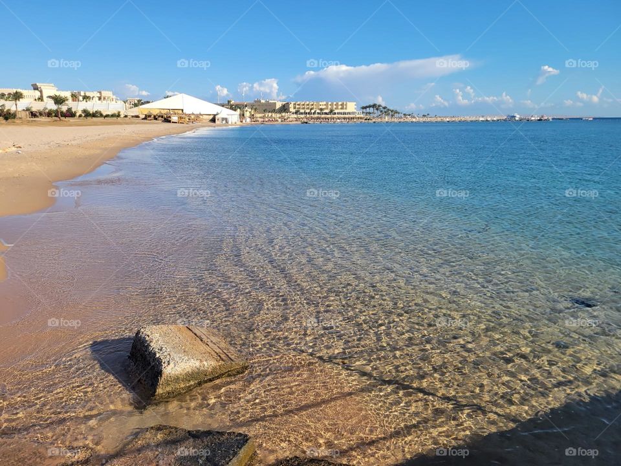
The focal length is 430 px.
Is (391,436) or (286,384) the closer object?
(391,436)

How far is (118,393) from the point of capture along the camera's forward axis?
529cm

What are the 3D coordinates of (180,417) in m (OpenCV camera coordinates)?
(-1.46, 2.08, 4.84)

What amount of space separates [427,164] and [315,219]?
2633cm

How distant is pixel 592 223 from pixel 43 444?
1645cm

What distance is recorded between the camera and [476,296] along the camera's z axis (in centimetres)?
866

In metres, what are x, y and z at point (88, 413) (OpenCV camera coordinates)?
(-2.52, 2.05, 4.88)

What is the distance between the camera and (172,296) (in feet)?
27.5

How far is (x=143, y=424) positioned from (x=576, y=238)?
42.4ft

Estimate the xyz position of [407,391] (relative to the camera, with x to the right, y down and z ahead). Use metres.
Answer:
(1.26, 2.05, 5.58)

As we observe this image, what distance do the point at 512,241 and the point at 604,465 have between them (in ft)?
29.9

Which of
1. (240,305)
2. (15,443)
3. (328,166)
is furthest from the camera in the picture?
(328,166)

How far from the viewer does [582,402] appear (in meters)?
5.36

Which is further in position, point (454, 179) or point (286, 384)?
point (454, 179)

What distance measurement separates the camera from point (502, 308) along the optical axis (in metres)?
8.09

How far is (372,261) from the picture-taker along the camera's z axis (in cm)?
1071

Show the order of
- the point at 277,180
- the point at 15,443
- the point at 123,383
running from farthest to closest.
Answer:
the point at 277,180, the point at 123,383, the point at 15,443

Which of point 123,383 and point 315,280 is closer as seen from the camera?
point 123,383

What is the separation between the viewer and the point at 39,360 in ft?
19.5

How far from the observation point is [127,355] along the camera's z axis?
242 inches

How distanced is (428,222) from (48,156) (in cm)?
2439

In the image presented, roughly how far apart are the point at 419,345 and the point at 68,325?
5.66 meters

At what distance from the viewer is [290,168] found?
32.8 meters
